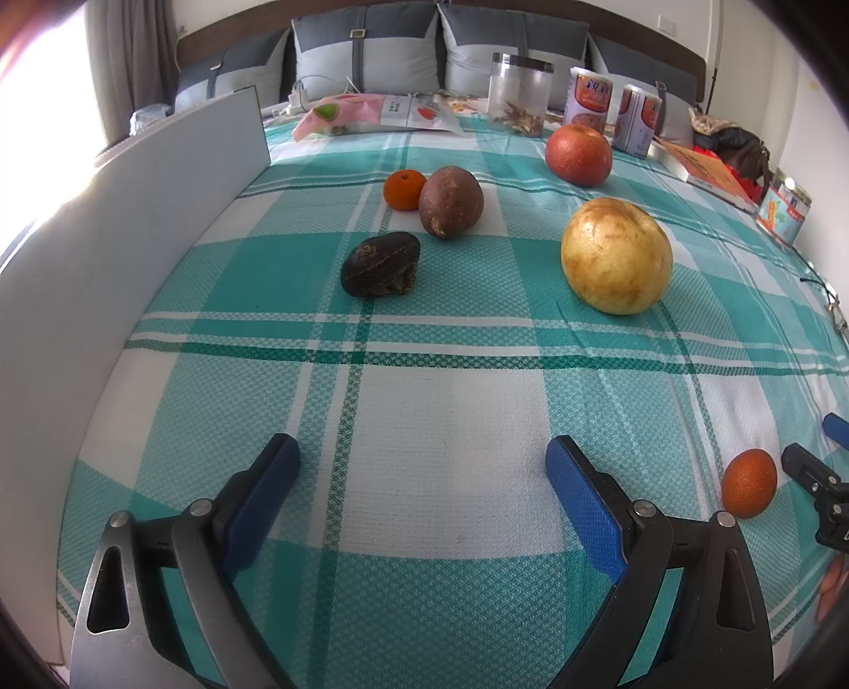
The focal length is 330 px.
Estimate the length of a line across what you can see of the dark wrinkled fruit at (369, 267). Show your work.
Real size ≈ 3.8 cm
Opposite edges: (340, 273), (419, 258)
Size in pixels = √((419 - 340)² + (273 - 258)²) = 80 px
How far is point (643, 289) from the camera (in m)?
0.126
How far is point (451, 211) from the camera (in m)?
0.168
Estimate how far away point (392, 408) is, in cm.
12.5
